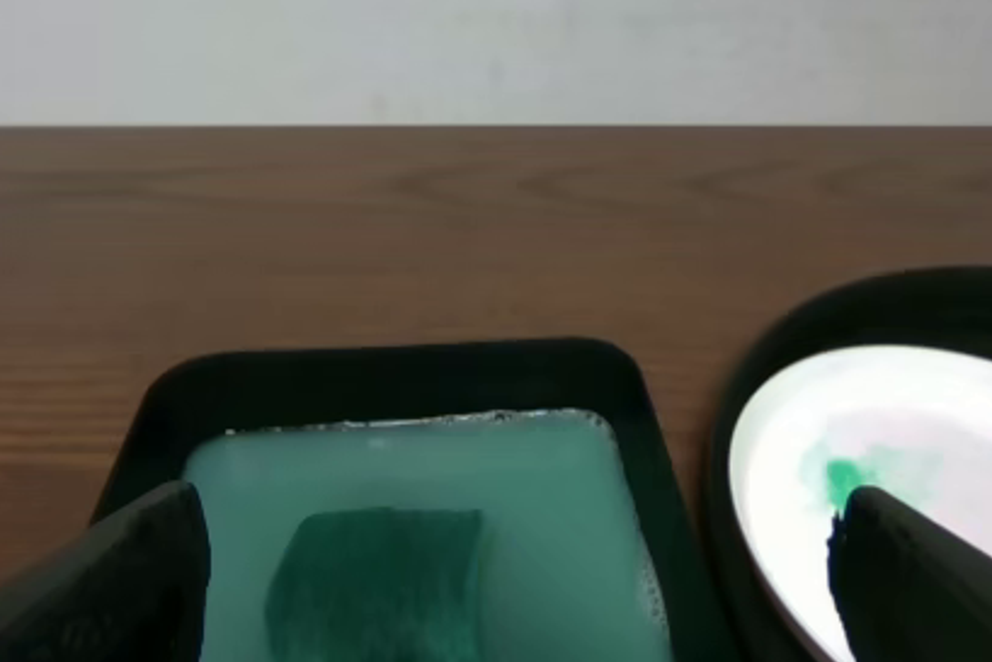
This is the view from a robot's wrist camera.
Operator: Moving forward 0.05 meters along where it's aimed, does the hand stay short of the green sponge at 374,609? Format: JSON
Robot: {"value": true}
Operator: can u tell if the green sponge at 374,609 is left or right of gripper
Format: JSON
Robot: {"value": "left"}
